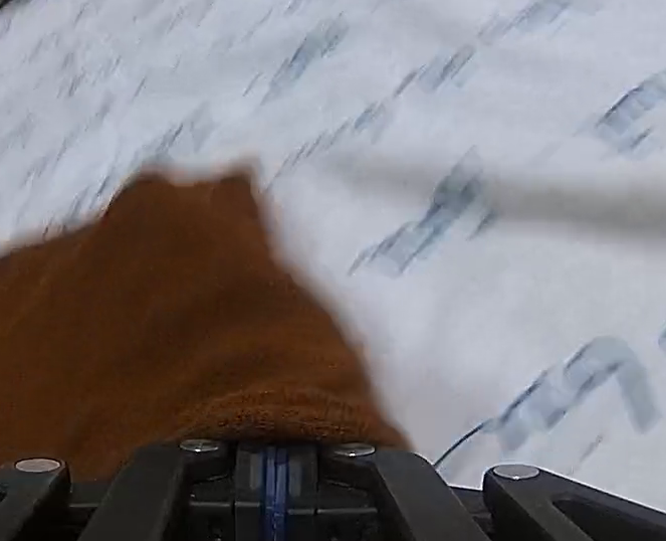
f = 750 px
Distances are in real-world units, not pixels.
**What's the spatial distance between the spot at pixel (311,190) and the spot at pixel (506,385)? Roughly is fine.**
96 mm

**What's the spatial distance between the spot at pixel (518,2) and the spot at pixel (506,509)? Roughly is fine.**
188 mm

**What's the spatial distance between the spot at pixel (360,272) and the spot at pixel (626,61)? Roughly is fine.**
89 mm

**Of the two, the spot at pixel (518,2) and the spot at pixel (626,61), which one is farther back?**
the spot at pixel (518,2)

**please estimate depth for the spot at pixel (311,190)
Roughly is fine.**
210 mm

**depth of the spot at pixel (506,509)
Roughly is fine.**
82 mm

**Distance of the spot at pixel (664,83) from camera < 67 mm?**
no

